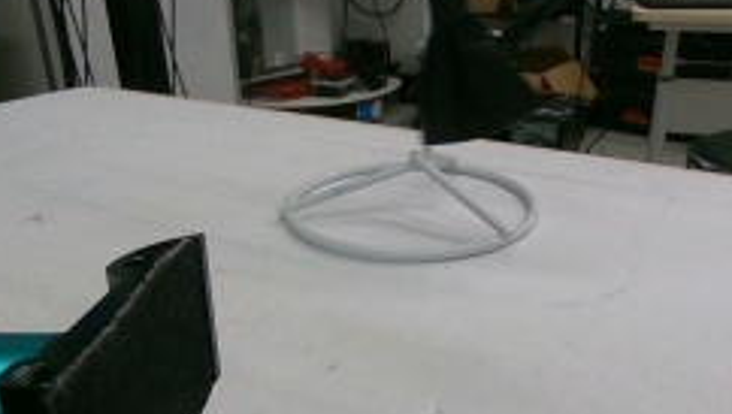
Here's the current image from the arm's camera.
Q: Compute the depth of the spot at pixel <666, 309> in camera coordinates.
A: 0.260 m
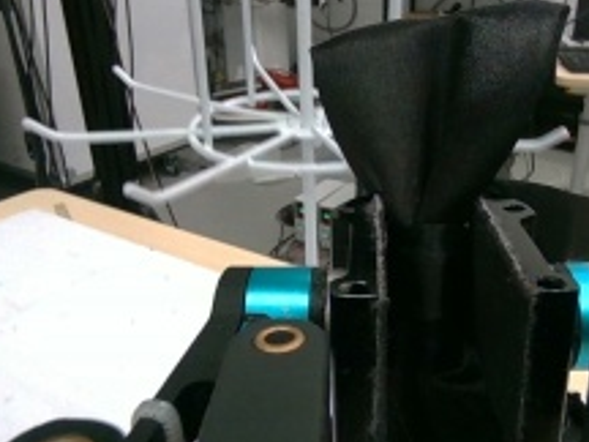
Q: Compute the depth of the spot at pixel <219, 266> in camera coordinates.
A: 0.572 m
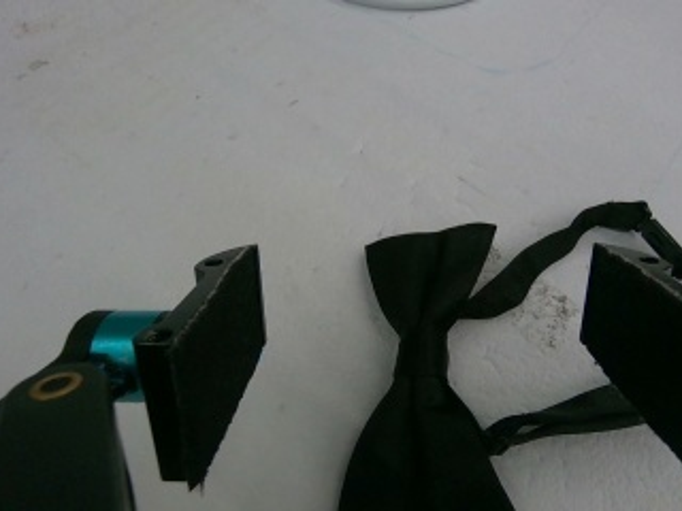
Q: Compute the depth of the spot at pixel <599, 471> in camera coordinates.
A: 0.133 m
